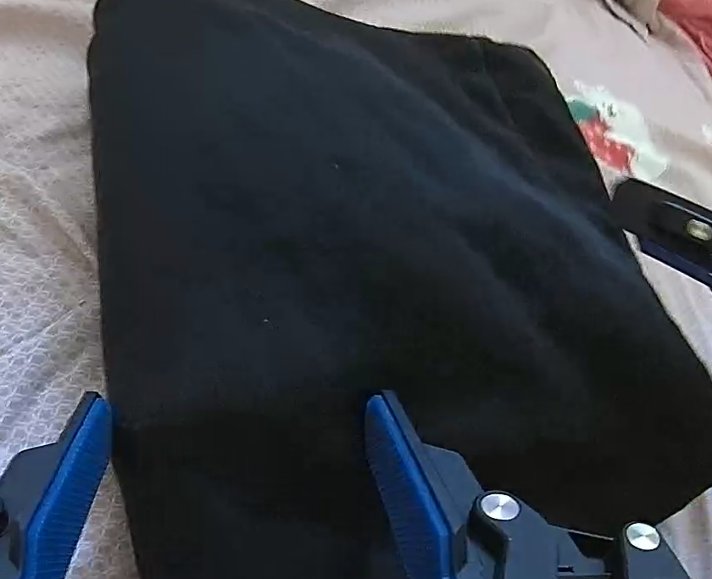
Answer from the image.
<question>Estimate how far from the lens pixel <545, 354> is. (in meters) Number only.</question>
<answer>0.138</answer>
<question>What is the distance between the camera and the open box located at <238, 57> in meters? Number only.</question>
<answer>No open box in view.</answer>
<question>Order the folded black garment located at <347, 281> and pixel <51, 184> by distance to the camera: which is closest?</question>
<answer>folded black garment located at <347, 281></answer>
